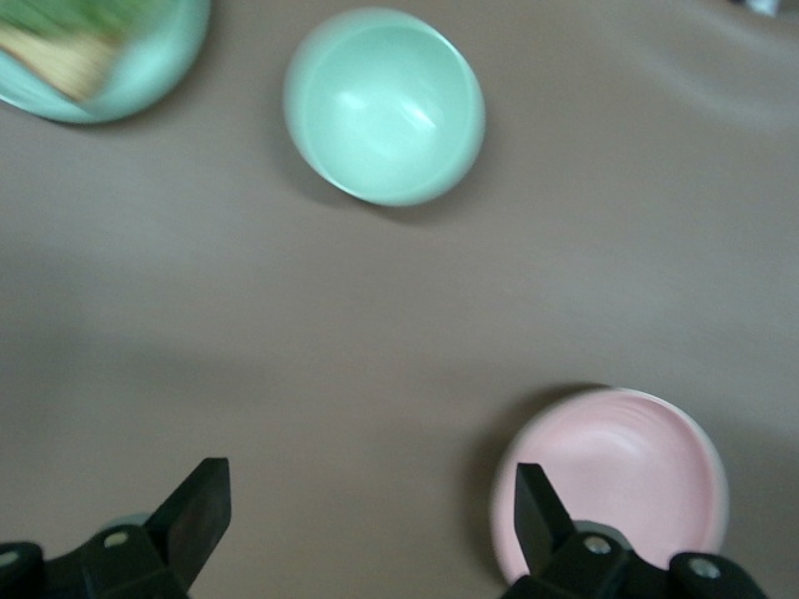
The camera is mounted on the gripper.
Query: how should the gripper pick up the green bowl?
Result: Pinch it gently by the rim and keep it level so it doesn't slip or chip.
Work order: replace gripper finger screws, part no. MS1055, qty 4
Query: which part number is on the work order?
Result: MS1055
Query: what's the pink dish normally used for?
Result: serving food
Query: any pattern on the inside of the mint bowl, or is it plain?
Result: plain, with shiny reflections
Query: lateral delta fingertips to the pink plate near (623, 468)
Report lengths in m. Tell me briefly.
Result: 0.196 meters right.
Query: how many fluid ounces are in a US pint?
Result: There are 16 US fluid ounces in a US pint.
